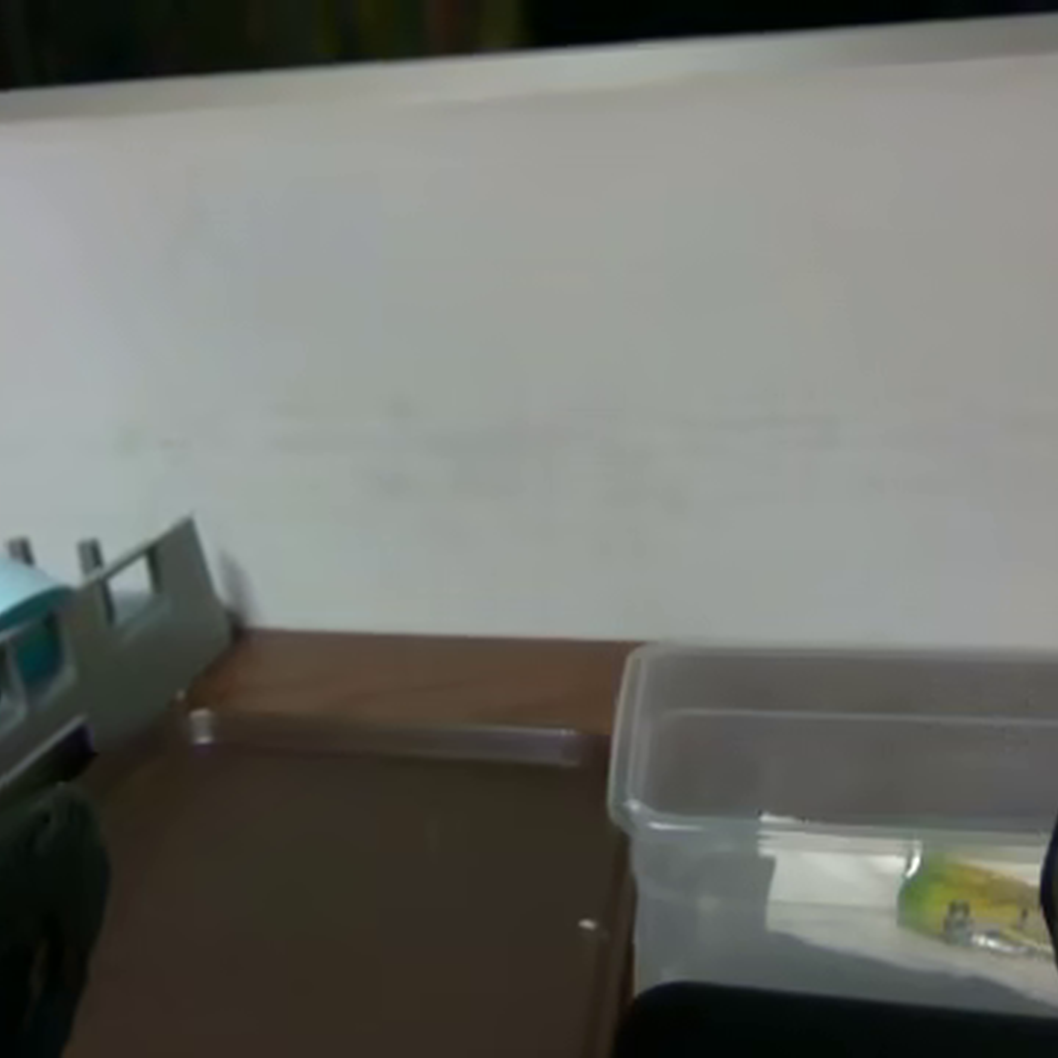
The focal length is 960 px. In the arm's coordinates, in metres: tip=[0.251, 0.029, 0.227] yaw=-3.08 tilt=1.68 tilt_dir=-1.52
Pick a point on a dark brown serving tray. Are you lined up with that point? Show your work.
Dark brown serving tray: pixel (371, 900)
Going straight down, the gripper lands: below the image
Gap right in the image ≈ -0.106 m
Gap up in the image ≈ 0.269 m
Image right, in the arm's axes = (cos(yaw), sin(yaw)) = (cos(-3.08), sin(-3.08)) = (-0.998, -0.062)
Image up, in the arm's axes = (-sin(yaw), cos(yaw)) = (0.062, -0.998)
Move = gap right × image right + gap up × image up = -0.106 × (-0.998, -0.062) + 0.269 × (0.062, -0.998) = (0.122, -0.262) m
Target = tip + move = (0.251, 0.029) + (0.122, -0.262) = (0.373, -0.233) m
Distance to move = √(0.122² + (-0.262)²) = 0.289 m
Lined up (within 0.02 m)? 0.289 ≥ 0.02, so no
